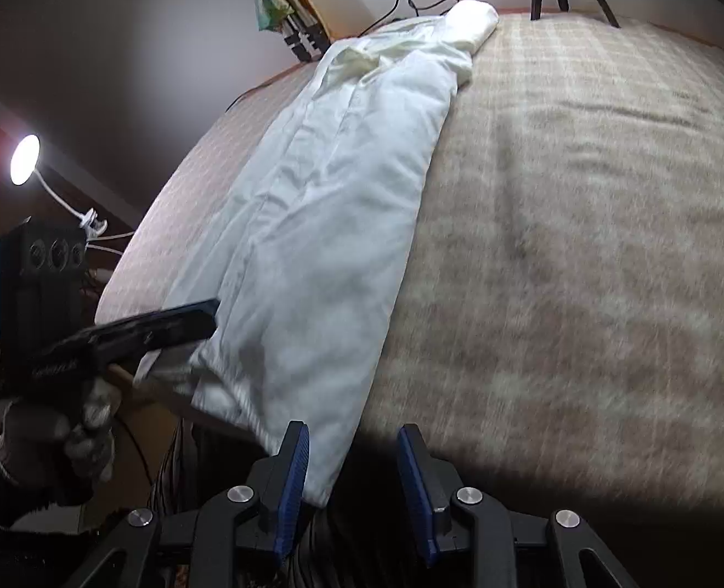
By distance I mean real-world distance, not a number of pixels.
Please compute the straight-line distance between the point at <165, 202> and the point at <563, 469>.

63.1 centimetres

Please compute the straight-line distance between the point at <167, 263> and the point at <238, 550>.

37.1 centimetres

Please compute the straight-line distance between the point at <452, 306> and the point at <325, 311>.

6.1 centimetres

distance from camera to the point at <238, 550>?

5.2 centimetres

Need depth of the point at <167, 263> from the camera.

35.0 centimetres

Depth estimate for the point at <452, 306>, please.

15.3 centimetres

Estimate the camera's range to the point at <563, 469>.

9.7 centimetres

